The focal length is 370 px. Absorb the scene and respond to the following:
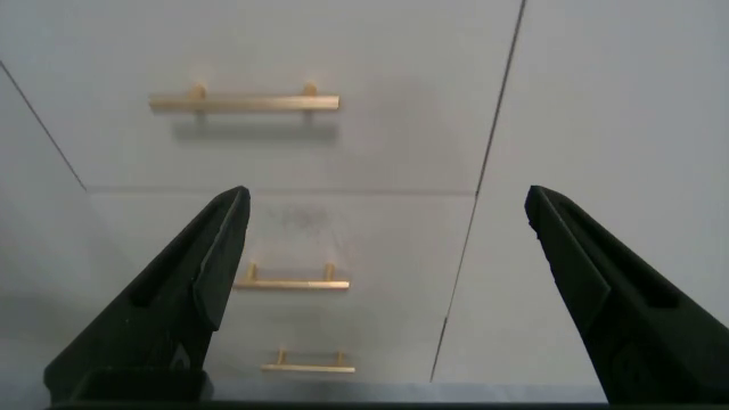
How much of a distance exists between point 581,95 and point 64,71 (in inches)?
15.60

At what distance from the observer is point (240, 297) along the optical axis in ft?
1.626

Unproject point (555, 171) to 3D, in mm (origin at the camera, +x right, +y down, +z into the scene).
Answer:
(182, -31, 350)

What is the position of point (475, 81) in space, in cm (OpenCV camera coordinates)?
(8.7, -9.5, 28.6)

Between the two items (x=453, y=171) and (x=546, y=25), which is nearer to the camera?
(x=546, y=25)

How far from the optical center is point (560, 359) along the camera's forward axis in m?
0.661

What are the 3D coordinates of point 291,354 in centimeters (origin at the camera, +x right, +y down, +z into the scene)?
(-11.9, 25.2, 62.2)

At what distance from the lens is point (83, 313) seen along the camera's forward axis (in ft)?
1.802

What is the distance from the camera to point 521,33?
0.259 metres

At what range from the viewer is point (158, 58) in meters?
0.269

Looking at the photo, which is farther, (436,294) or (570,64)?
(436,294)

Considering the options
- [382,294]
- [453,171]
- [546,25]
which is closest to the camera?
[546,25]

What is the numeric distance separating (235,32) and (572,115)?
0.270 meters

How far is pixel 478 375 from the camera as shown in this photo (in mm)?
710

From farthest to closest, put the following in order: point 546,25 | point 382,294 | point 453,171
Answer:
point 382,294
point 453,171
point 546,25

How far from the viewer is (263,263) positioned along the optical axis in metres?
0.442

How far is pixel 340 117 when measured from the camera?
0.307 metres

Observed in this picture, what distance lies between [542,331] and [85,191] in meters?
0.634

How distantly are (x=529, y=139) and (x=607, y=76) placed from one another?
0.237ft

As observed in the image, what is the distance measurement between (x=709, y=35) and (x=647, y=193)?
0.538 ft

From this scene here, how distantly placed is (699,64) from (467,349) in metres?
0.498

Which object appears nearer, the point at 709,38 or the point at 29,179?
the point at 709,38

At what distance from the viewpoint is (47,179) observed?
1.153 ft
